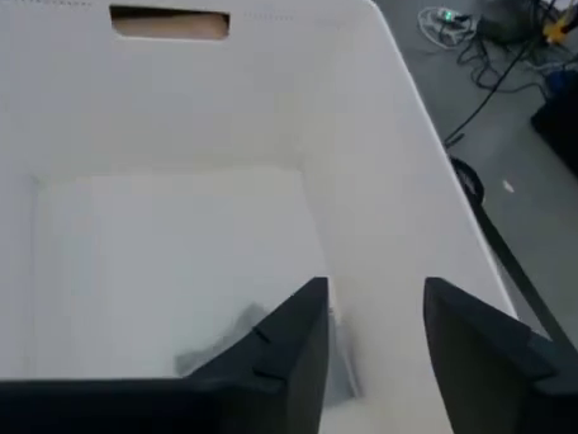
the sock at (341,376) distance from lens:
16 inches
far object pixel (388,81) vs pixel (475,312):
pixel (388,81)
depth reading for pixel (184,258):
17 inches
